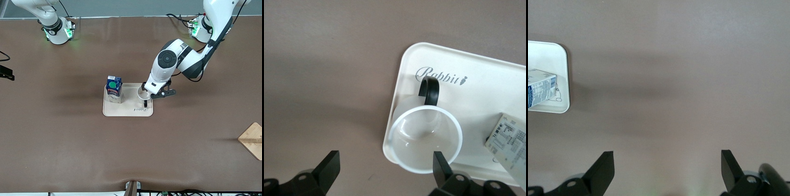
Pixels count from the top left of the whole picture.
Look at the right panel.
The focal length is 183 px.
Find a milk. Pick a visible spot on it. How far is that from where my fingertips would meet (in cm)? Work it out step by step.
Where the fingertips would meet: pixel (667, 153), depth ≈ 16.4 cm
Milk: pixel (542, 91), depth ≈ 50.0 cm
Forward = object depth - fingertip depth = 50.0 - 16.4 = 33.6 cm
Right of the fingertips ≈ -36.8 cm
Down from the fingertips ≈ -4.8 cm
Straight-line distance = √(forward² + right² + down²) = √(33.6² + (-36.8)² + (-4.8)²) = 50.1 cm
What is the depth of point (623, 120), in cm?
58.5
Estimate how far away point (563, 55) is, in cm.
53.1
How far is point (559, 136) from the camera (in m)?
0.61
